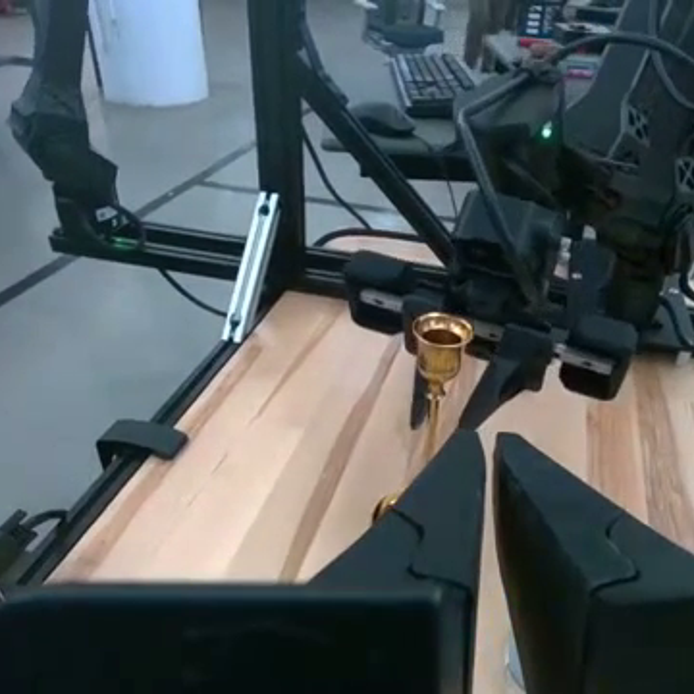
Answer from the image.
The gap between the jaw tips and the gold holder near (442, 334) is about 230 mm.
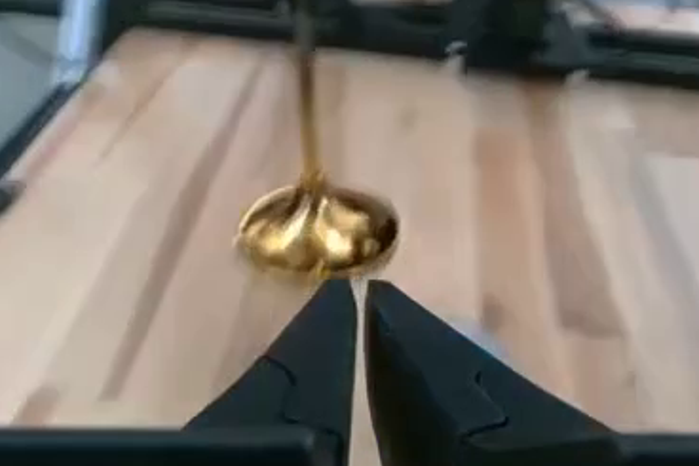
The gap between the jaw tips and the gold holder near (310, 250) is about 242 mm.
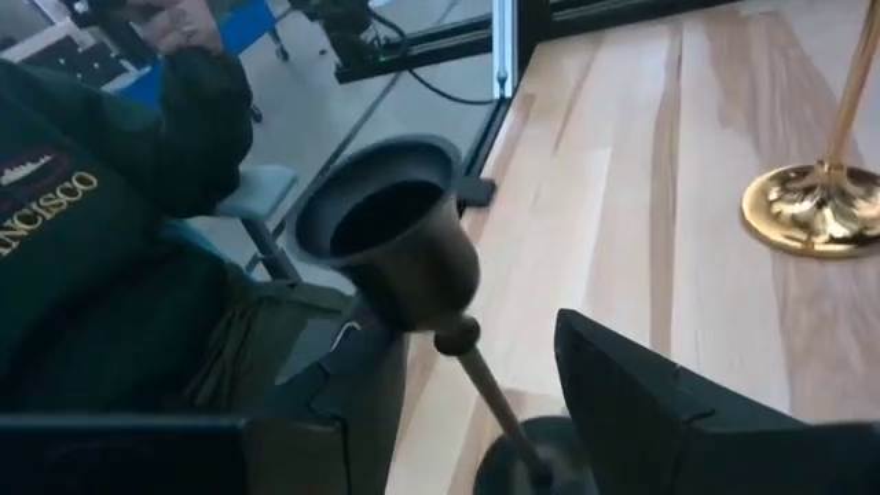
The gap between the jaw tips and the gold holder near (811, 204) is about 208 mm.
